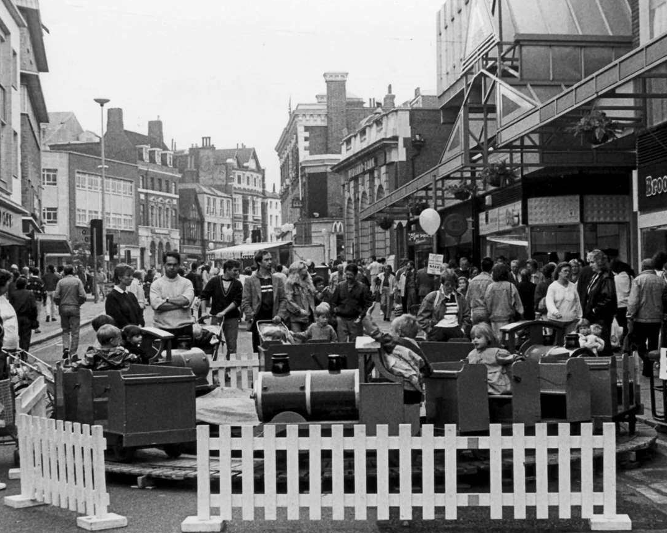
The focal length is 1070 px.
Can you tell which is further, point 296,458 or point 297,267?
point 297,267

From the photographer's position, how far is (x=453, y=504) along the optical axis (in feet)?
21.4

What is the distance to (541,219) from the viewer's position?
1131 inches

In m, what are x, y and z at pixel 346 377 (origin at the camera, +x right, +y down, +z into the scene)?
(0.09, 0.83, 7.95)

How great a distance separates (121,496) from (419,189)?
24810 millimetres

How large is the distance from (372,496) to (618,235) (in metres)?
22.5

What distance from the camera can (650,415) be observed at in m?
11.3

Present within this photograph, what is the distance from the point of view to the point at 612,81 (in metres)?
15.2

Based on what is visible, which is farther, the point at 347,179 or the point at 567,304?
the point at 347,179

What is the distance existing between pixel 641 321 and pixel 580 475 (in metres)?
7.90

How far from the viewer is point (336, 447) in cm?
644

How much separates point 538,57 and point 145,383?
22.4 metres

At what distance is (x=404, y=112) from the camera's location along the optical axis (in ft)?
173

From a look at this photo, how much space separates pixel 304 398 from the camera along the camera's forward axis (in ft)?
25.8

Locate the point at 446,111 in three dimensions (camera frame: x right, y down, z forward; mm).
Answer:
(4695, -6422, 44572)

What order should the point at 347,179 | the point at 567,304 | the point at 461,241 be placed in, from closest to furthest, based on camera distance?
the point at 567,304 → the point at 461,241 → the point at 347,179

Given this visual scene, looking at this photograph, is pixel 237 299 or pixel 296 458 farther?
pixel 237 299

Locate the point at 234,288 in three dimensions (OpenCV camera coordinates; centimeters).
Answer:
(-149, 34, 1613)

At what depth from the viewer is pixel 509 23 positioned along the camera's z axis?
2836 cm

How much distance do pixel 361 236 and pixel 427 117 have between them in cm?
835

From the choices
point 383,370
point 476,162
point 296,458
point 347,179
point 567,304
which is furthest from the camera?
point 347,179

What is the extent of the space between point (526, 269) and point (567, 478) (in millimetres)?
13490

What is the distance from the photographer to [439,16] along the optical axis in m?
47.7
